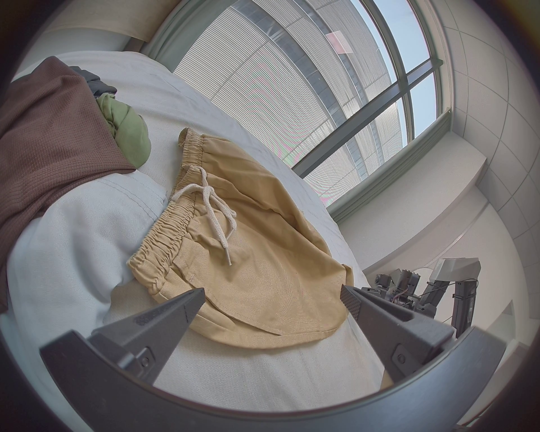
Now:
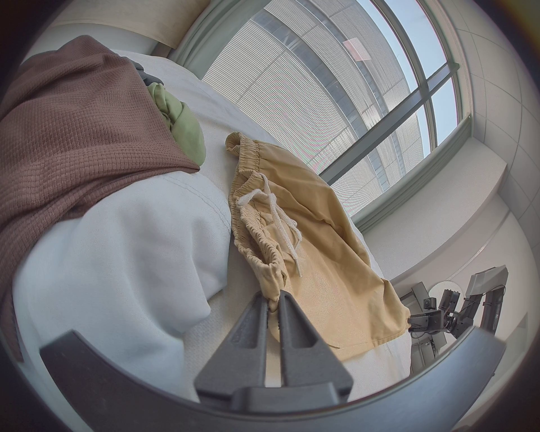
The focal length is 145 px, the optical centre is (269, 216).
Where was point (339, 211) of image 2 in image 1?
[288, 201]
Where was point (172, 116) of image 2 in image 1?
[116, 123]
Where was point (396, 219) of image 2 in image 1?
[374, 209]
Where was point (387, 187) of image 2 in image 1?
[365, 177]
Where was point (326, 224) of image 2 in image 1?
[274, 213]
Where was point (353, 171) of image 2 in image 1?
[331, 162]
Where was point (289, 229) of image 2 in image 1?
[225, 218]
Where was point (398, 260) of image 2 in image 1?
[376, 249]
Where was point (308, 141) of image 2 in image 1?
[284, 132]
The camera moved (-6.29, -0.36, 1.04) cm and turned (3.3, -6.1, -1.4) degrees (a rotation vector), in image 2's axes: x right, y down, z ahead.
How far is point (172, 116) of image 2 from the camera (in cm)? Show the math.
In image 1: (116, 123)
Lens distortion: too large to triangulate
Estimated depth ≈ 10.7 cm
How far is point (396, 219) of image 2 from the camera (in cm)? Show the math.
In image 1: (374, 209)
Lens distortion: too large to triangulate
Estimated depth ≈ 152.1 cm
